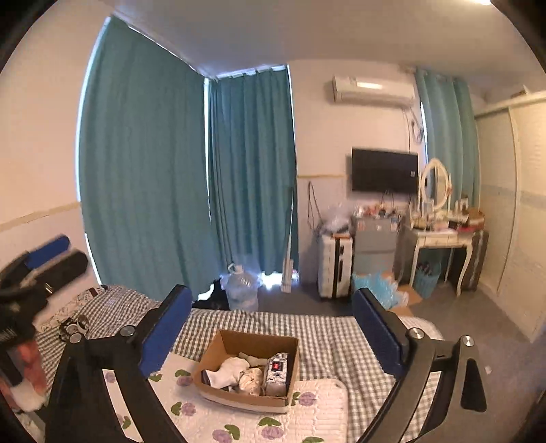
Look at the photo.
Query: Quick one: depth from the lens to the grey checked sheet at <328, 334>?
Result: The camera is 0.61m from the grey checked sheet at <328, 334>.
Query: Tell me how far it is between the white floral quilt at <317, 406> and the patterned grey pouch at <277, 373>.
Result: About 0.15m, straight-line.
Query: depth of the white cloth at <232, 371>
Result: The camera is 0.42m from the white cloth at <232, 371>.
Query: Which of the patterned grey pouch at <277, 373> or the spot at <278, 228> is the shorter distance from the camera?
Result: That would be the patterned grey pouch at <277, 373>.
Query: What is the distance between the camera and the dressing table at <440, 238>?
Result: Its depth is about 1.45m.
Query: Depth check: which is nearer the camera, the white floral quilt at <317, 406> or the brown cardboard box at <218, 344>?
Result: I'd say the white floral quilt.
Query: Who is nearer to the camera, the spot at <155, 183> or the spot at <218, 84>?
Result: The spot at <155, 183> is closer.
